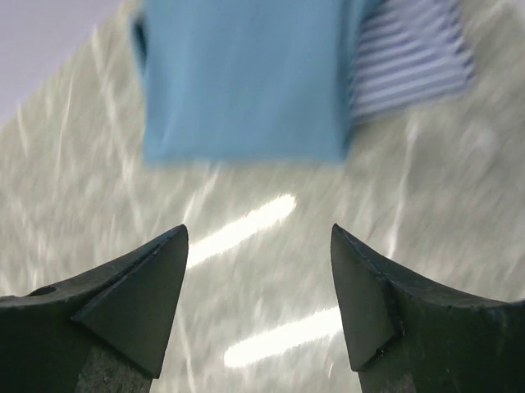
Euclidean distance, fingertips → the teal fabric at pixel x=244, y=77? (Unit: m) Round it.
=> The gap is 0.15 m.
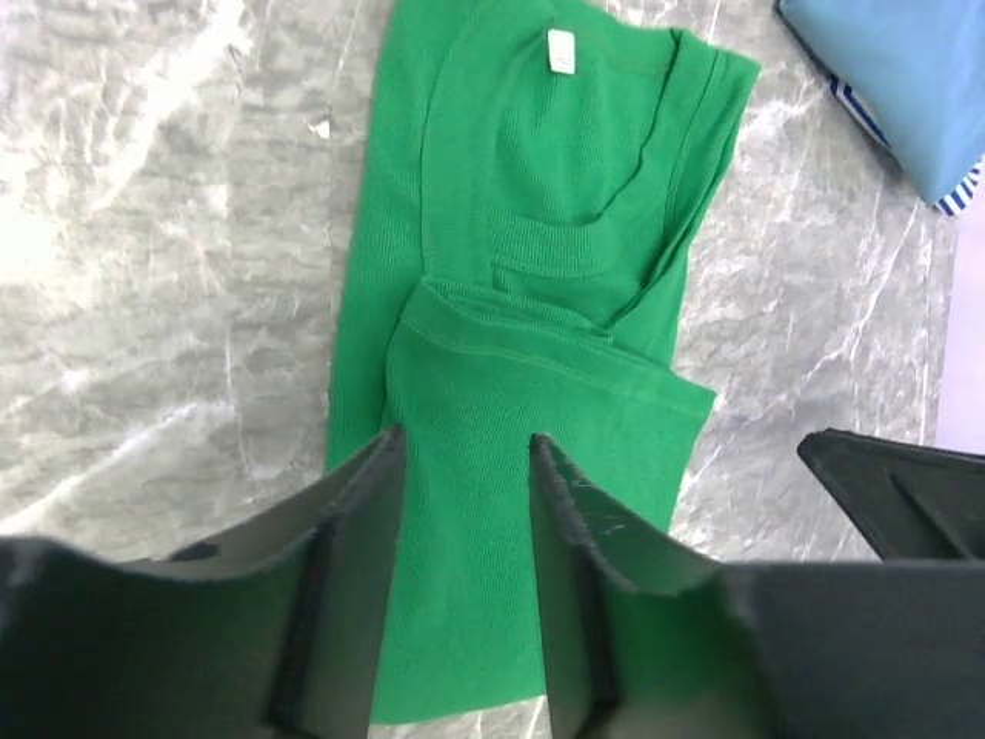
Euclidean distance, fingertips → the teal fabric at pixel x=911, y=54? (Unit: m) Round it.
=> The gap is 0.42 m.
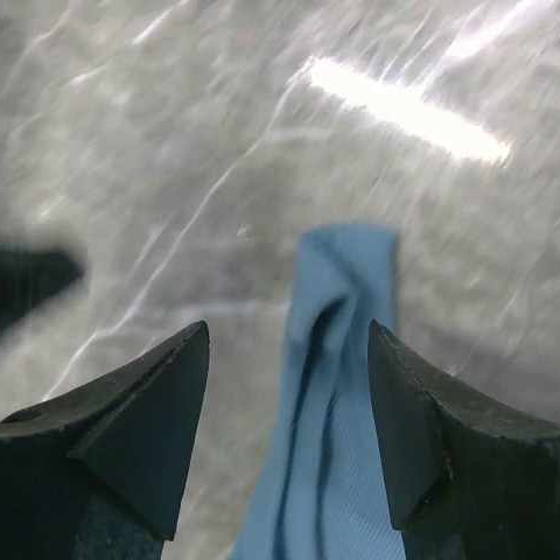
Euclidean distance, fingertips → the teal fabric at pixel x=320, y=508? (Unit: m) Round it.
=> The gap is 0.10 m.
